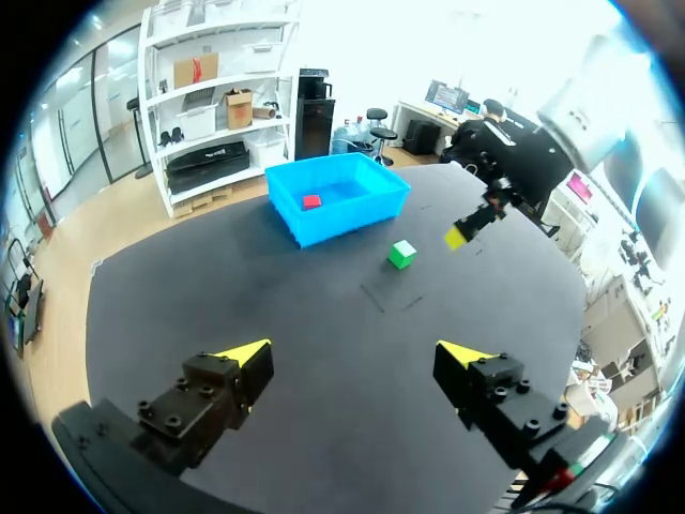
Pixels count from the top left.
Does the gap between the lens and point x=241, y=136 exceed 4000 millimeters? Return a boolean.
false

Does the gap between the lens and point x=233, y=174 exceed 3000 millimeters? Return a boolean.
false

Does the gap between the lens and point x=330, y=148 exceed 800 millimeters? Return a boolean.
true

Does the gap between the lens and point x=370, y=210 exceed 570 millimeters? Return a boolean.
false

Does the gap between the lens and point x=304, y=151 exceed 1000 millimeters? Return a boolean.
true

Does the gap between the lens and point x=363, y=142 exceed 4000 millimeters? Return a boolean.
false

